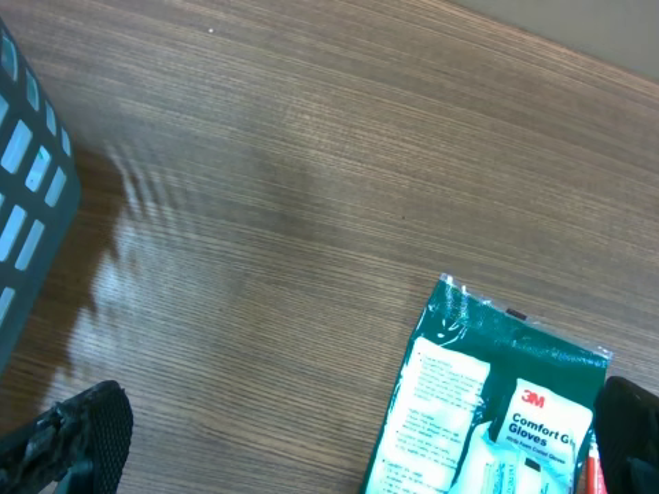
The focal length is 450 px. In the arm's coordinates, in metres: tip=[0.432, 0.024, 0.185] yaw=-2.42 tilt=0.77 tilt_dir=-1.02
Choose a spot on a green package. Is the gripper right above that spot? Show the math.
Green package: at (486, 430)
Where the gripper would land: (309, 392)
Gap right in the image ≈ 0.111 m
Gap up in the image ≈ -0.022 m
Image right, in the arm's axes = (cos(yaw), sin(yaw)) = (cos(-2.42), sin(-2.42)) = (-0.751, -0.661)
Image up, in the arm's axes = (-sin(yaw), cos(yaw)) = (0.661, -0.751)
Move = gap right × image right + gap up × image up = 0.111 × (-0.751, -0.661) + (-0.022) × (0.661, -0.751) = (-0.098, -0.057) m
Target = tip + move = (0.432, 0.024) + (-0.098, -0.057) = (0.334, -0.033) m
Length of the move = √((-0.098)² + (-0.057)²) = 0.113 m
Lined up (within 0.02 m)? 0.113 ≥ 0.02, so no
